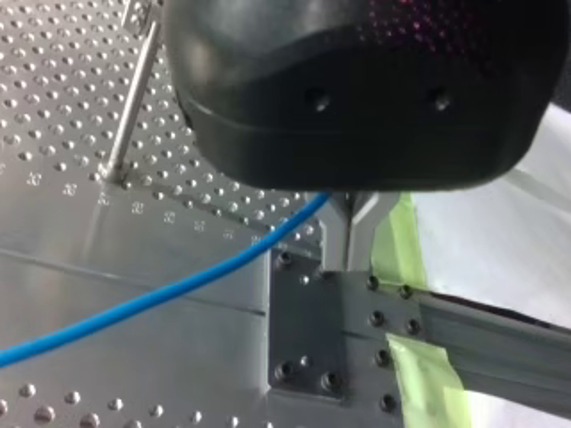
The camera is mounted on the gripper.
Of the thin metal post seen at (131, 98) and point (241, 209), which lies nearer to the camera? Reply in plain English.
The thin metal post seen at (131, 98), I think.
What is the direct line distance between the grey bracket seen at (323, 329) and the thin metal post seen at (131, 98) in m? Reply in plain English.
My estimate is 0.180m.
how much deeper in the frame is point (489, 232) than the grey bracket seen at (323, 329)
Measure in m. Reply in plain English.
Point (489, 232) is farther by 0.161m.
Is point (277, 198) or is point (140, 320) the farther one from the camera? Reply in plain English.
point (277, 198)
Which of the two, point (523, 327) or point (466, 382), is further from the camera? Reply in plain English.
Point (523, 327) is further away.
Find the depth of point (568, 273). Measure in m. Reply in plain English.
Around 0.523m.
